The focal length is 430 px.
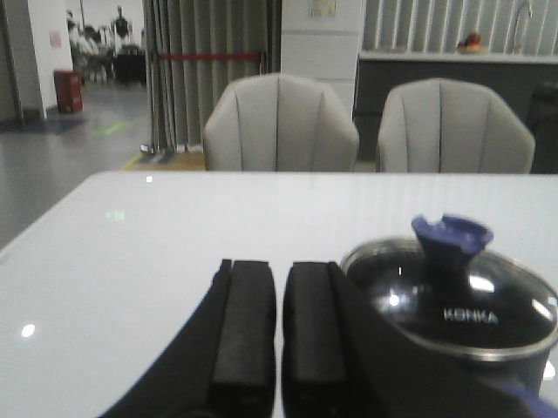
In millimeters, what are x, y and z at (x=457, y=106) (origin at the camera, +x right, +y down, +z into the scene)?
(570, -267, 1381)

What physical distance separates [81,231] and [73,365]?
0.992ft

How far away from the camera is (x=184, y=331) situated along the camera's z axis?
8.2 centimetres

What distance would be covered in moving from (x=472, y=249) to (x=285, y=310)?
260 millimetres

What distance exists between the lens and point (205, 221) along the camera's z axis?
0.692 meters

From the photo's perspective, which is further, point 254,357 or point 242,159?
point 242,159

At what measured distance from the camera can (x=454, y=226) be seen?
1.150 feet

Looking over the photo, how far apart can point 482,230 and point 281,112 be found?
111.7cm

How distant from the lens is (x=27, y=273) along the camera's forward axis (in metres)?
0.529

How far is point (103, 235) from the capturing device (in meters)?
0.634

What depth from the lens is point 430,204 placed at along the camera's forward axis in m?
0.785

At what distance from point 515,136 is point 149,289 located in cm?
121.1

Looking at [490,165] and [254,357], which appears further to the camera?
[490,165]

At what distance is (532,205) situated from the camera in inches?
31.05

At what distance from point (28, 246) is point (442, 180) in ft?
2.538

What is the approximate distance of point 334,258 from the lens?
0.583 metres

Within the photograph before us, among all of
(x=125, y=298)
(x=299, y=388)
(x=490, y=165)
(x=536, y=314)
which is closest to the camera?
(x=299, y=388)

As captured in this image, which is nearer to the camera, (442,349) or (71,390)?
(442,349)

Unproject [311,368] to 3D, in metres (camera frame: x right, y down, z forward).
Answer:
(0.006, 0.033, 0.078)

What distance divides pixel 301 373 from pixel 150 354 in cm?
36.3

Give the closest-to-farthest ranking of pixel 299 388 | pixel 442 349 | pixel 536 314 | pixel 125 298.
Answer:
pixel 299 388 → pixel 442 349 → pixel 536 314 → pixel 125 298

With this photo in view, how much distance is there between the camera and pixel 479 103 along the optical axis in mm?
1361

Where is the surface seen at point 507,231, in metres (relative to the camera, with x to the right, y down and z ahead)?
(0.359, 0.066, 0.679)
